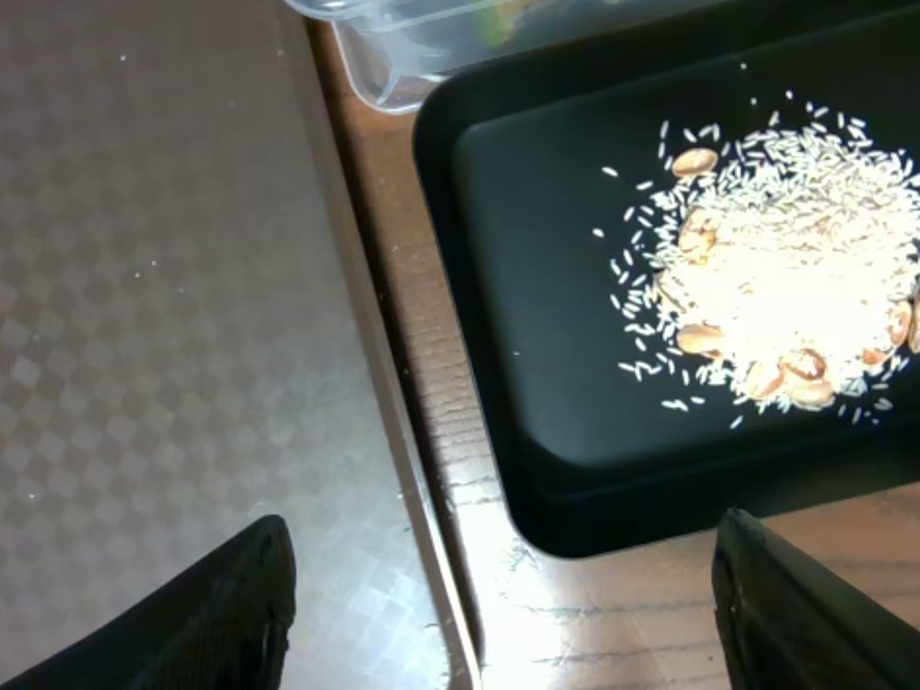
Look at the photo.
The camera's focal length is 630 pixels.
Q: Figure out if the end effector must move up or down in its own image frame to point at the black tray at (919, 57).
(A) up (B) down
A: A
Q: How far away along the pointing direction is the black tray at (919, 57) from the gripper fingertips?
(A) 8.2 inches (B) 12.4 inches
A: A
Q: Estimate the left/right move needed to align the gripper with the black tray at (919, 57).
(A) 6.8 inches to the right (B) 6.8 inches to the left
A: A
